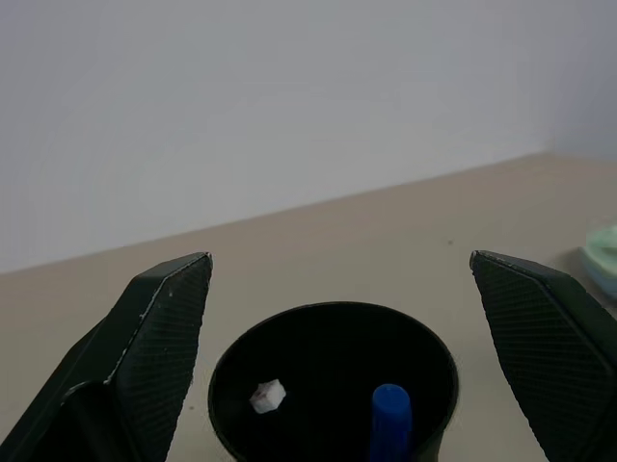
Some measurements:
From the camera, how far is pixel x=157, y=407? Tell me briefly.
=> Somewhere near 6.8 cm.
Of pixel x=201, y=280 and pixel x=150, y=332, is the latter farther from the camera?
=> no
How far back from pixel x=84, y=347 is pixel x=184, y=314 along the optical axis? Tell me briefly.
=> 2.2 cm, approximately.
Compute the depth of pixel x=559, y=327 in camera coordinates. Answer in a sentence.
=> Its depth is about 6.7 cm.
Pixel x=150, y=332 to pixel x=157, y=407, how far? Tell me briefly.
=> 1.4 cm
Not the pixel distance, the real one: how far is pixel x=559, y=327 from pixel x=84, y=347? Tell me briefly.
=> Close to 8.1 cm.
